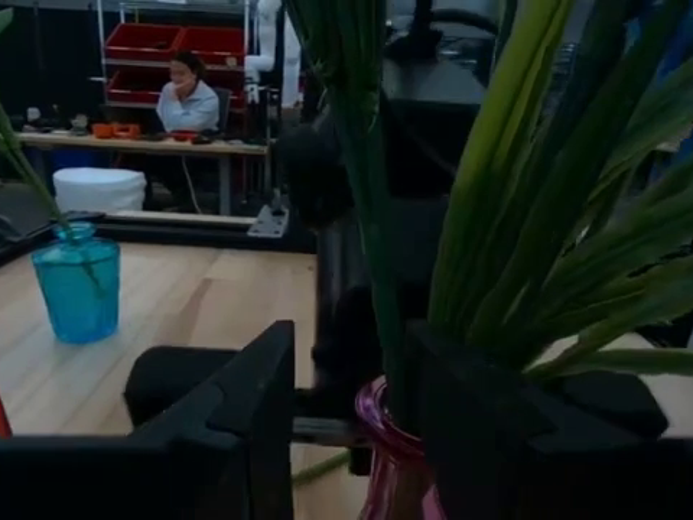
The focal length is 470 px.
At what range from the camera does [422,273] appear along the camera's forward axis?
0.484 ft

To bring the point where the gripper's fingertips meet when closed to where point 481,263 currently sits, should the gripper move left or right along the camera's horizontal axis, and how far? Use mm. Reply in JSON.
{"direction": "right", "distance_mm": 29}

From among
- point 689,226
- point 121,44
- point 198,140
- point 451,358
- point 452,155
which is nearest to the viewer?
point 451,358

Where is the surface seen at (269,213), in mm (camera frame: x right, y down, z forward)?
(-127, -77, 763)

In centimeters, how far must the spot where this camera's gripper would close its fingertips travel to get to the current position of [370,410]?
2.3

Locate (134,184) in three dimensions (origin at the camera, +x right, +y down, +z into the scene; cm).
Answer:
(-110.4, -39.6, 236.6)

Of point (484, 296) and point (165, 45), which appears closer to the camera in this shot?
point (484, 296)

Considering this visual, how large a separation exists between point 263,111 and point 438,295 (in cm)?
282.3

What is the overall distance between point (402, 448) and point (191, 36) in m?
3.856

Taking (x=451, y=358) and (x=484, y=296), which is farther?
(x=484, y=296)

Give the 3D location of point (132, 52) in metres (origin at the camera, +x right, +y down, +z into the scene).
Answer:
(-1.572, -1.521, 3.319)

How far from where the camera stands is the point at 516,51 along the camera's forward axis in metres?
0.095

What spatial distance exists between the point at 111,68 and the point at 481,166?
3.907m

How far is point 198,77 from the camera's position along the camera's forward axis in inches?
117.89

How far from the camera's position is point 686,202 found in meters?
0.106

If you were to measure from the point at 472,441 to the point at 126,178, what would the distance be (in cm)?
258.9

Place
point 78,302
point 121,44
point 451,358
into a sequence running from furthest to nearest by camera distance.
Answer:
point 121,44
point 78,302
point 451,358

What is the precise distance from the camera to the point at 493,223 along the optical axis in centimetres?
10.8

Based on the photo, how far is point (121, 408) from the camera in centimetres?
31.7

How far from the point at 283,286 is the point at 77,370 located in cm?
24.3

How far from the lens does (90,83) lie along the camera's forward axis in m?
3.436

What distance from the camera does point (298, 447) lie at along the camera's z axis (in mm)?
299

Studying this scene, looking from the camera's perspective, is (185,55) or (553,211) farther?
(185,55)

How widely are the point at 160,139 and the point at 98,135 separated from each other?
1.197 ft

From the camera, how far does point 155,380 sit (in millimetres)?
160

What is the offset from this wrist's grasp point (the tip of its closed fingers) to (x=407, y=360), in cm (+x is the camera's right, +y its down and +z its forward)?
(1.1, 0.2, -0.6)

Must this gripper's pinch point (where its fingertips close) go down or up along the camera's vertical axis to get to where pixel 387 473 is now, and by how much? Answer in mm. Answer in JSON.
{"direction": "down", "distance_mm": 33}
